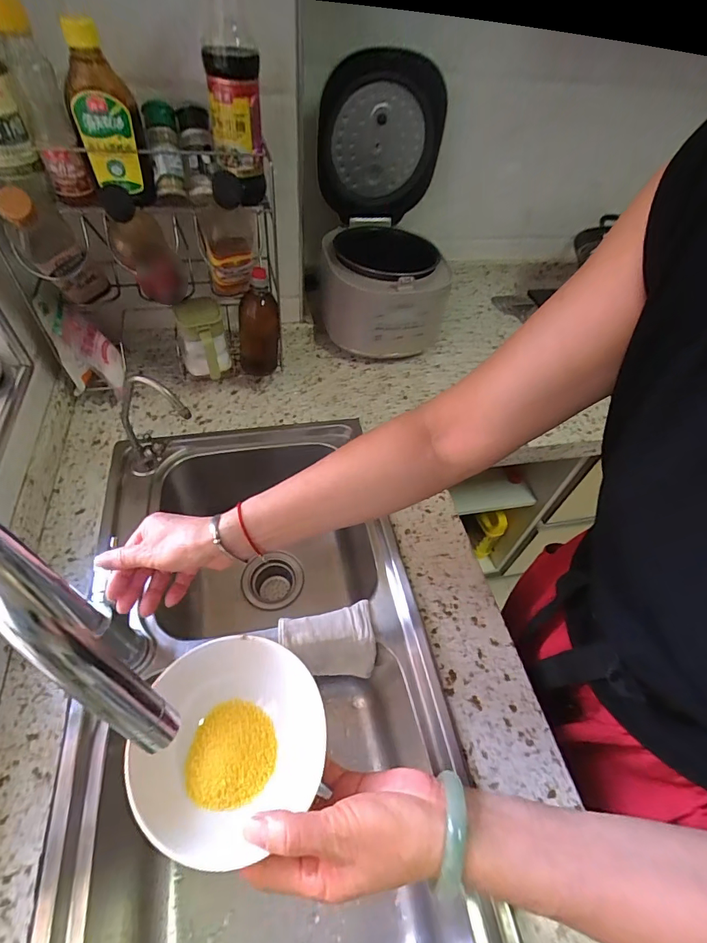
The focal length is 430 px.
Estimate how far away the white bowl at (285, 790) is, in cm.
31.6
